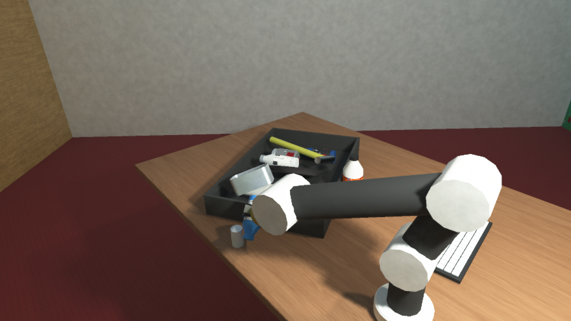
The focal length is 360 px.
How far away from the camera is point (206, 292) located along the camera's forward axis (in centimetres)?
204.0

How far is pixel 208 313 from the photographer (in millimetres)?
1908

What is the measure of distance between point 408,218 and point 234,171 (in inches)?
24.51

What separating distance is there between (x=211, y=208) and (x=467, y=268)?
763 millimetres

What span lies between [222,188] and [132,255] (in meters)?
1.42

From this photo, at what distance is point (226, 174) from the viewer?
1280 mm

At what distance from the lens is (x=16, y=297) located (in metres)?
2.04

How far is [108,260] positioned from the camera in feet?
7.53

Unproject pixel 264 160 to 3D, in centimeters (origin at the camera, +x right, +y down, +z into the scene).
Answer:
(-8.1, -0.1, 136.2)

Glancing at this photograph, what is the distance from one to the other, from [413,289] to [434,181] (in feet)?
0.78

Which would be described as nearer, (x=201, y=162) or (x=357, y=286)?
(x=357, y=286)

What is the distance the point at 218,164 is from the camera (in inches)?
59.38

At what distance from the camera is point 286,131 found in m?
1.63

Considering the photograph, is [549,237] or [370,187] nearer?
[370,187]

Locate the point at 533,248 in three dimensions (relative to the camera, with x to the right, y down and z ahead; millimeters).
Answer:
(696, 246, 1009)

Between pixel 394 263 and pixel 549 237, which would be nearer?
pixel 394 263

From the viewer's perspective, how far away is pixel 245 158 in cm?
140.3
